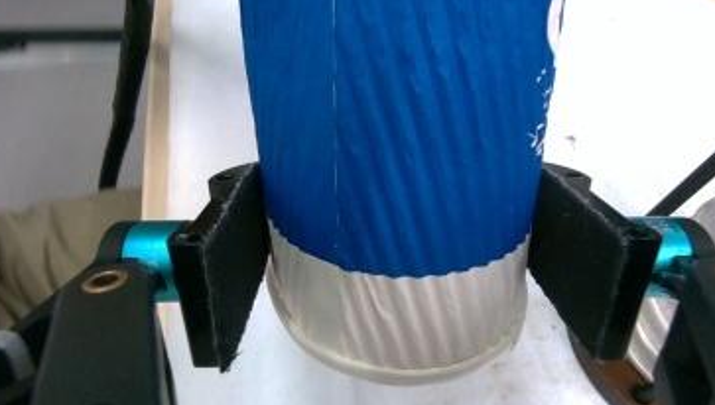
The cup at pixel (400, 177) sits 7 cm from the camera.
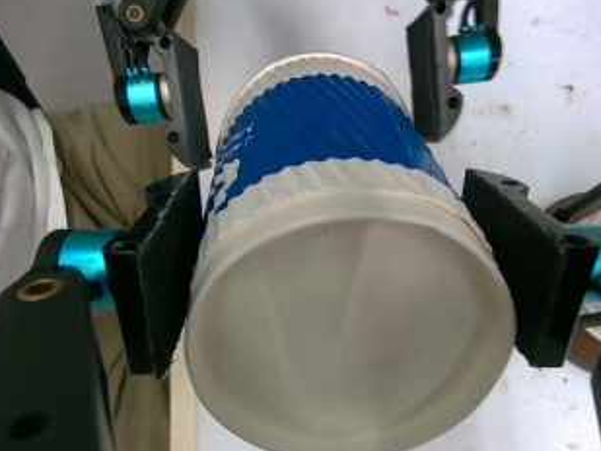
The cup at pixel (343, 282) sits 7 cm from the camera.
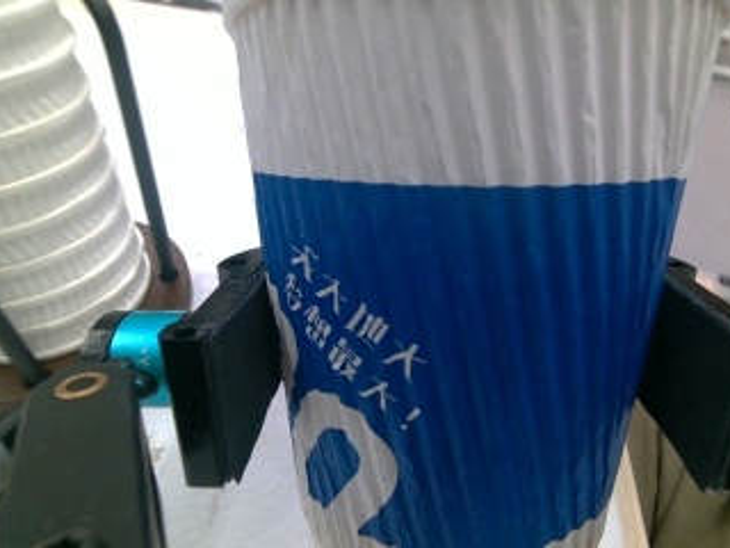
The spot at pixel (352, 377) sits 7 cm from the camera.
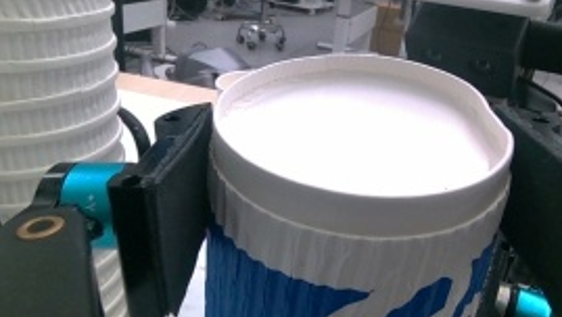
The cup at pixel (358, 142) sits 9 cm from the camera.
